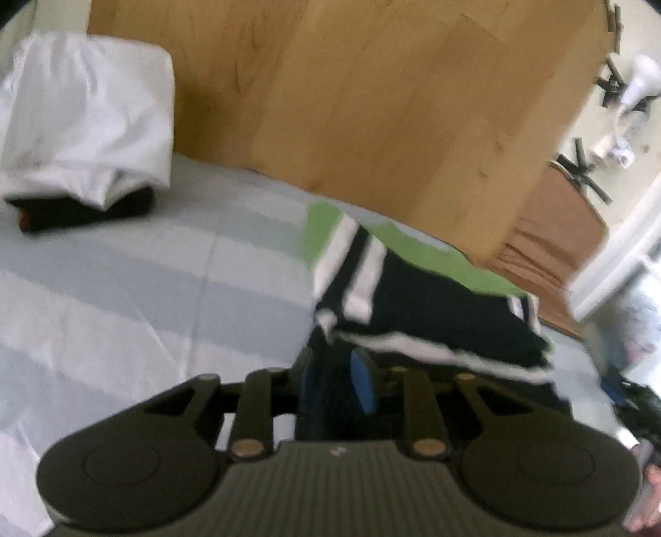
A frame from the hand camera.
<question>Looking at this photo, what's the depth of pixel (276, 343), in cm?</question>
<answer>About 24.3 cm from the camera.</answer>
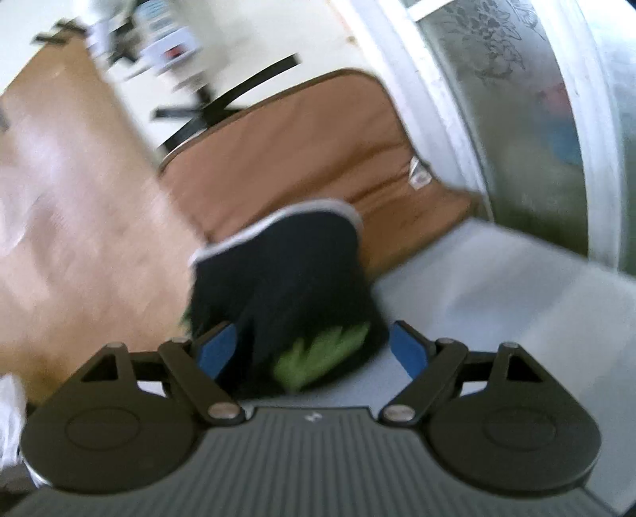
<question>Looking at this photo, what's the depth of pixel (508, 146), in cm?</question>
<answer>About 34.8 cm from the camera.</answer>
